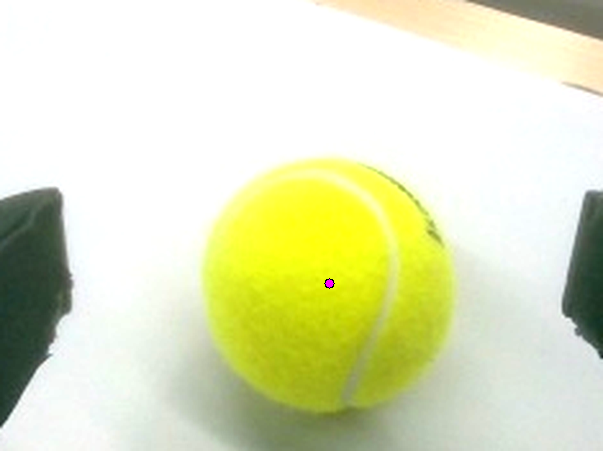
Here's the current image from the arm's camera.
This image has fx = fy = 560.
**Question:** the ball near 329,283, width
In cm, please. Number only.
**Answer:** 6.2

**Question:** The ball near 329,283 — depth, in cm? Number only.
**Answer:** 12.4

